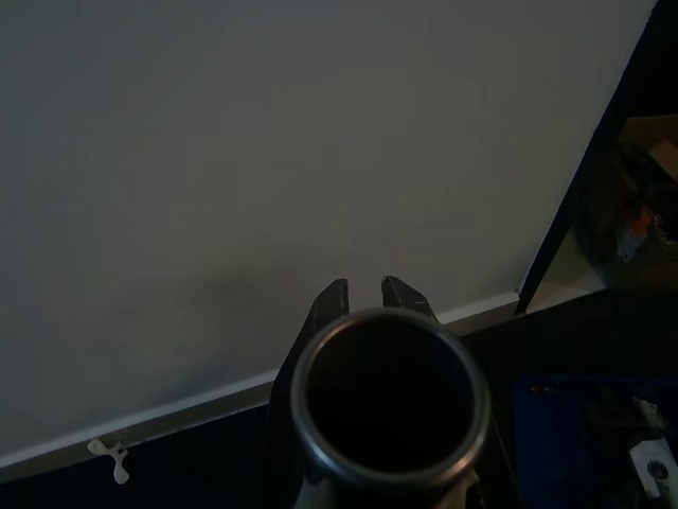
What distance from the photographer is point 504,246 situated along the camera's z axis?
1.915 feet

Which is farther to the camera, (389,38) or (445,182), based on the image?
(445,182)

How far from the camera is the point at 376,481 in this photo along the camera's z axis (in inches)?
3.02

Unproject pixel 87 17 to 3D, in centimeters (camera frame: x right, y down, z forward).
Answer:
(-13.8, -13.1, 22.9)

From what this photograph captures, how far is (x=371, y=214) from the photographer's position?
441 mm

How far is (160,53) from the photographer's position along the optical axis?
0.833 feet

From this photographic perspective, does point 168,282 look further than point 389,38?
Yes

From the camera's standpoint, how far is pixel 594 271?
32.82 inches

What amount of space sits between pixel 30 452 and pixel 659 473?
98.5cm

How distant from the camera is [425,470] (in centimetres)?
8.1

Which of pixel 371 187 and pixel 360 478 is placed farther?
pixel 371 187

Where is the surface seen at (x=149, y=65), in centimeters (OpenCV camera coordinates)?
(-11.6, -11.8, 25.8)

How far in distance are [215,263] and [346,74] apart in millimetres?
234

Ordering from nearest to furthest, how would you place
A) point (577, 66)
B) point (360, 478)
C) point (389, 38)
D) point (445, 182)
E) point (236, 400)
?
1. point (360, 478)
2. point (389, 38)
3. point (577, 66)
4. point (445, 182)
5. point (236, 400)

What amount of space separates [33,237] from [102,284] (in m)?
0.088

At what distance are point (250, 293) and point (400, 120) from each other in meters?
0.266

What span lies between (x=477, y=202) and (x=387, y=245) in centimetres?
11.2

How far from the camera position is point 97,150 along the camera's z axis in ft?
0.974

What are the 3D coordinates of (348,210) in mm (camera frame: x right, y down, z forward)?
(9, -46, 425)

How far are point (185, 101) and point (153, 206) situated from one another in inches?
4.22

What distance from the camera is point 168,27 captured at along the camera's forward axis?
24.3 cm

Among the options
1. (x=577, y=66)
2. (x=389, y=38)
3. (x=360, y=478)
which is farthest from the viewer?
(x=577, y=66)

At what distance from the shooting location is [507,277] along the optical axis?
0.699 metres
